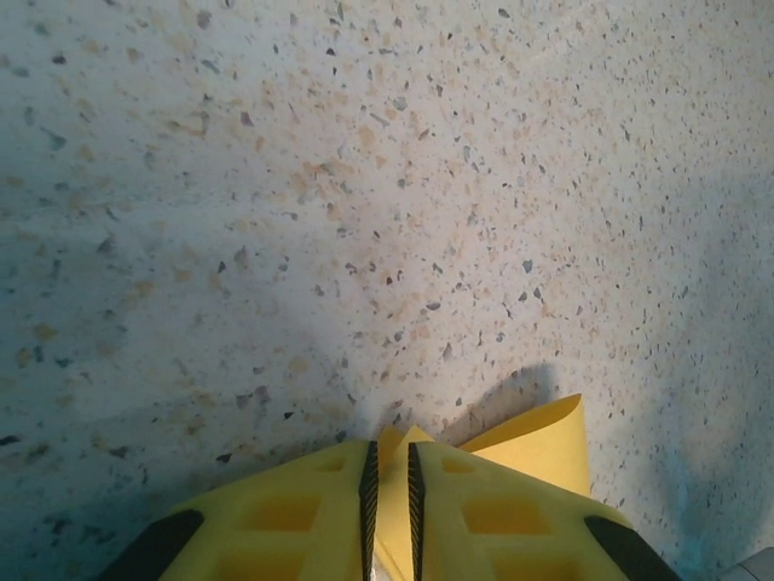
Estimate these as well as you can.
Left or right of the gripper: the orange-yellow paper sheet located at <541, 442>?
Going by the photo, right.
Report the distance the orange-yellow paper sheet located at <541, 442> lies ahead of the fingertips along the gripper's heading.
About 2.6 cm along the axis.
